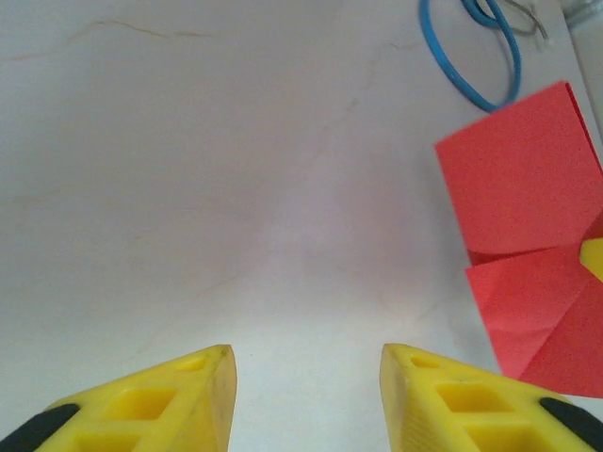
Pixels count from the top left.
<question>how far till the fingertips are even with the red paper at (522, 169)
No need to be exact.</question>
<answer>17 cm</answer>
<question>What's the sideways correction so the jaws line up with the red paper? No need to be exact.</question>
<answer>right 15 cm</answer>
